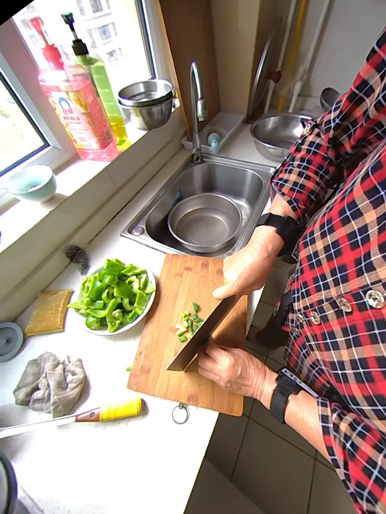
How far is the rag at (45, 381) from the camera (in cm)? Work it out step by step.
Edges: (74, 356), (51, 417)
Actual size ≈ 13.2 cm
Apparent size = sqrt((74 - 51)^2 + (417 - 356)^2) = 65 px
Focal length ≈ 200 px
Depth = focal length * actual size / apparent size = 200 * 13.2 / 65 = 40.6 cm
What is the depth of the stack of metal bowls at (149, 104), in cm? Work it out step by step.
Edges: (117, 100), (173, 100)
Actual size ≈ 20.6 cm
Apparent size = 173 - 117 = 56 px
Depth = focal length * actual size / apparent size = 200 * 20.6 / 56 = 73.6 cm
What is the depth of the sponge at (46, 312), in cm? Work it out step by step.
Edges: (25, 336), (72, 290)
Actual size ≈ 16.7 cm
Apparent size = sqrt((72 - 25)^2 + (336 - 290)^2) = 66 px
Depth = focal length * actual size / apparent size = 200 * 16.7 / 66 = 50.6 cm
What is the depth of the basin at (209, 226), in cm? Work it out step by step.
Edges: (167, 222), (242, 222)
Actual size ≈ 30.7 cm
Apparent size = 242 - 167 = 75 px
Depth = focal length * actual size / apparent size = 200 * 30.7 / 75 = 81.9 cm
